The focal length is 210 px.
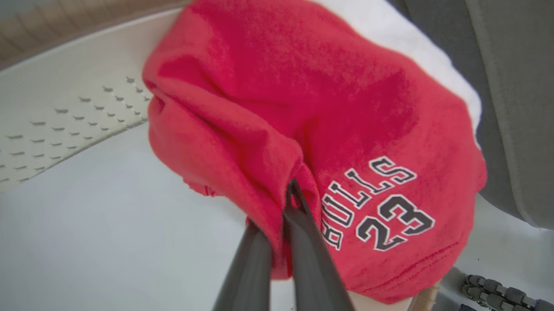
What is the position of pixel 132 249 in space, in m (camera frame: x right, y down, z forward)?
(-0.112, 0.065, 0.160)

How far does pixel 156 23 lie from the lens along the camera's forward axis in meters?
0.09

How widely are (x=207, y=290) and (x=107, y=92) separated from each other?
162 millimetres

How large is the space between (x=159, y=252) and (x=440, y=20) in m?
0.37

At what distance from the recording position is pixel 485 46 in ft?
0.67

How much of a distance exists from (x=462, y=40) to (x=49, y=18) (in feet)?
1.09

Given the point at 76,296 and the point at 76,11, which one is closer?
the point at 76,11

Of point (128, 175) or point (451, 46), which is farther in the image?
point (451, 46)

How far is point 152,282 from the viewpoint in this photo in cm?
16.3

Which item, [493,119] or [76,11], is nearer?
[76,11]

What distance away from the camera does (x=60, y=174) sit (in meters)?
0.15

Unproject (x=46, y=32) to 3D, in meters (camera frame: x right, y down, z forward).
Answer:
(-0.090, -0.052, 0.076)

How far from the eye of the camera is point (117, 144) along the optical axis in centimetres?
16.1

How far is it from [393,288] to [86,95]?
218 mm

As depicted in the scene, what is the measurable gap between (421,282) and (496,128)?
9.05 inches

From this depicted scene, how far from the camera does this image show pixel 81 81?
10.6cm

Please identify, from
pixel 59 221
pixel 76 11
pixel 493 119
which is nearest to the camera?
pixel 76 11

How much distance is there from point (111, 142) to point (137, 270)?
102 millimetres

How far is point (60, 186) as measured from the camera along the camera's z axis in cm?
14.6

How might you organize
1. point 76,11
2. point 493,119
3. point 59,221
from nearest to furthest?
point 76,11
point 59,221
point 493,119

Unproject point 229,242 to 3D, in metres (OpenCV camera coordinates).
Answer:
(-0.041, 0.067, 0.180)

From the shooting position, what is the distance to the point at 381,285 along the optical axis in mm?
132

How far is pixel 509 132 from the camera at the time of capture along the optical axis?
22.5 cm
